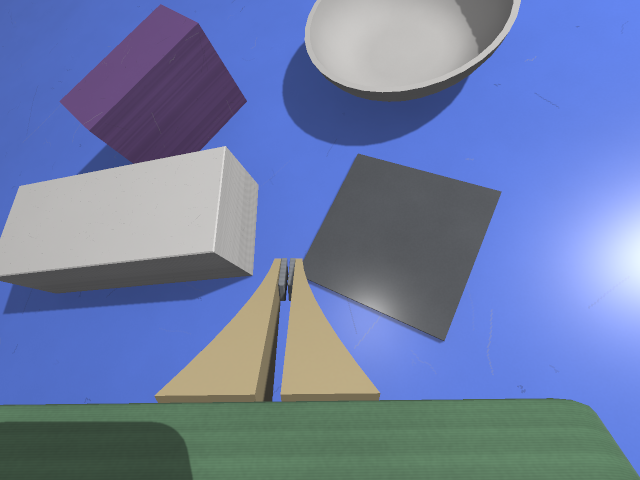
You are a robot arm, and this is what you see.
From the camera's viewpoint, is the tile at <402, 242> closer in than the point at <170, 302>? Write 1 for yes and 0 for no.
1

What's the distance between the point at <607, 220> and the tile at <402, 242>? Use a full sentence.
As the crow flies, the point at <607, 220> to the tile at <402, 242> is 3.3 in.

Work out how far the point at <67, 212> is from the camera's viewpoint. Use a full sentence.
The camera sees the point at <67, 212> at a depth of 6.9 in.

